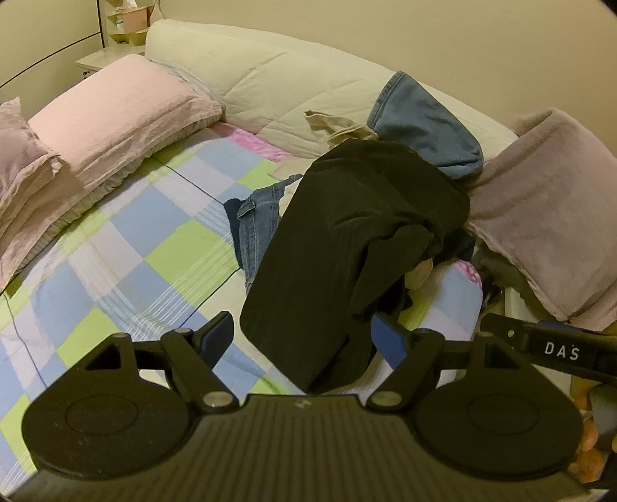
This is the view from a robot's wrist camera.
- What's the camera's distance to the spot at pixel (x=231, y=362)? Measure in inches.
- About 17.2 in.
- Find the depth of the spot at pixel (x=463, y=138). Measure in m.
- Maybe 0.468 m.
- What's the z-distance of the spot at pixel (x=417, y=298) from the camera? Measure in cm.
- That's 51.3 cm.
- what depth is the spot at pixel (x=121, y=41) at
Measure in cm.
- I'd say 106.4 cm.
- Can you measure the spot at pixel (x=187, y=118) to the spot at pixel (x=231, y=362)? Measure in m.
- Roughly 0.585 m in a straight line.
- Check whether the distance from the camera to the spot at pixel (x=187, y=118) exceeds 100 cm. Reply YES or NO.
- NO
